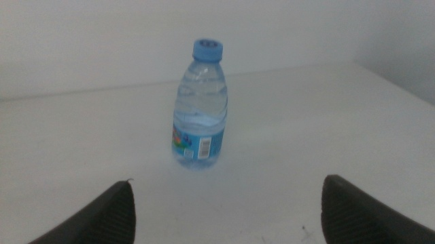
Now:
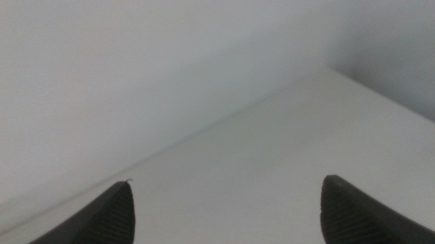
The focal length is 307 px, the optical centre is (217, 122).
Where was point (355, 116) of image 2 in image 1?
[379, 108]
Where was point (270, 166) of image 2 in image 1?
[278, 126]
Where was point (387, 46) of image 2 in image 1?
[419, 59]
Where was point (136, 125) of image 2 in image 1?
[141, 40]
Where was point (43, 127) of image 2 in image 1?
out of view
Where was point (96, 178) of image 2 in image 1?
[77, 87]
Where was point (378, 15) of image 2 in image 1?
[417, 23]
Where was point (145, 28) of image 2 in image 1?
out of view
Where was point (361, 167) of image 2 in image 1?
[383, 149]
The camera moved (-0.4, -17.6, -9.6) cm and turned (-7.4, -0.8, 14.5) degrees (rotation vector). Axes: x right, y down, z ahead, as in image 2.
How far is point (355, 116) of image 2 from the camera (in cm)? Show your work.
Same point in image 1: (379, 108)
Lens distortion: small
Corrected for the turn = (379, 108) rotated by (7.4, 0.8, -14.5) degrees = (374, 26)
Disparity in y = 26 - 116 = -90 px
Pixels from centre = 26 - 122 = -96 px
Depth = (focal length * move down - pixels from centre * move ahead) / disparity = (307 * (-17.6) - (-96) * (-9.6)) / (-90) = (-5403.2 - 921.6) / (-90) = -6324.8 / (-90) = 70.3 cm
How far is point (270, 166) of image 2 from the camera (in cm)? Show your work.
Same point in image 1: (278, 126)
Lens distortion: small
Corrected for the turn = (278, 126) rotated by (7.4, 0.8, -14.5) degrees = (277, 70)
Disparity in y = 70 - 166 = -96 px
Pixels from centre = 70 - 122 = -52 px
Depth = (focal length * move down - pixels from centre * move ahead) / disparity = (307 * (-17.6) - (-52) * (-9.6)) / (-96) = (-5403.2 - 499.2) / (-96) = -5902.4 / (-96) = 61.5 cm
